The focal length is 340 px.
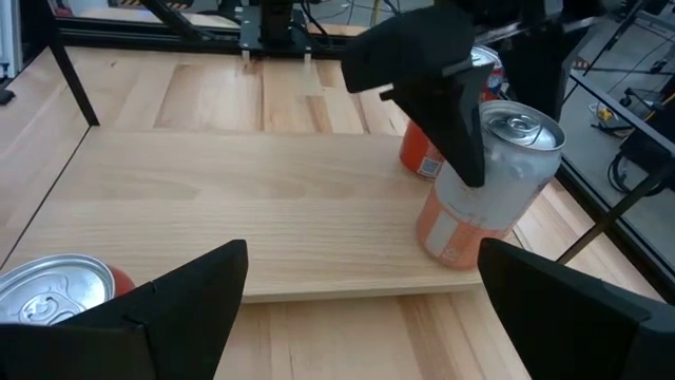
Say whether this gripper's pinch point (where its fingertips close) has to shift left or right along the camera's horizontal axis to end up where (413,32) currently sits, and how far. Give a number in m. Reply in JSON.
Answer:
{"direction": "right", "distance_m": 0.023}

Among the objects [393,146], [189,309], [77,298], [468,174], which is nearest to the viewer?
[189,309]

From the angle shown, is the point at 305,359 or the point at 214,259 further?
the point at 305,359

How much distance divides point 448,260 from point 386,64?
0.187m

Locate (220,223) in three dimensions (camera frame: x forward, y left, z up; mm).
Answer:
(288, 96, -26)

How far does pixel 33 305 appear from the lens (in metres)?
0.146

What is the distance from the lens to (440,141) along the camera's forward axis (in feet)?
0.689

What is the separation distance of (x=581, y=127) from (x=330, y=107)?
2.450 m

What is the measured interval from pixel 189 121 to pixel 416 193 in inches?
12.07

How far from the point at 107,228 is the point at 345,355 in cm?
21.2

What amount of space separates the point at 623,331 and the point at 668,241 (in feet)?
7.011

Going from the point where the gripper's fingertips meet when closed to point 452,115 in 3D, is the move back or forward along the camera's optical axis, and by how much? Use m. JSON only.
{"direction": "forward", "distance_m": 0.082}

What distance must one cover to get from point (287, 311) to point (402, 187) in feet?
0.535

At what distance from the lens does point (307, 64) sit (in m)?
0.613

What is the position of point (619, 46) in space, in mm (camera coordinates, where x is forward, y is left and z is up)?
(3313, -2777, 1422)

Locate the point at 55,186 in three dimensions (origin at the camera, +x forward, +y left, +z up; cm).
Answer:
(29.0, 23.9, 0.5)

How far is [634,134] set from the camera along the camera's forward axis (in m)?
2.006

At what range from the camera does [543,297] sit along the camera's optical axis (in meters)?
0.078

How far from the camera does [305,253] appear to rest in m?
0.278

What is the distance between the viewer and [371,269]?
0.275 m

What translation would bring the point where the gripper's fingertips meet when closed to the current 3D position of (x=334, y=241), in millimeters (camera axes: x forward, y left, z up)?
(181, 11, -22)

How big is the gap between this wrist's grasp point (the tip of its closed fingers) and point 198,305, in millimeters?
53

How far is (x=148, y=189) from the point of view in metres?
0.302

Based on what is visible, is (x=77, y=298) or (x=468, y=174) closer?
(x=77, y=298)

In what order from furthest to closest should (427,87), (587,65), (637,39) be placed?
(637,39)
(587,65)
(427,87)

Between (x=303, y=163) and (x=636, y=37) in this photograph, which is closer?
(x=303, y=163)

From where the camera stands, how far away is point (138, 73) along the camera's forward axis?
518mm
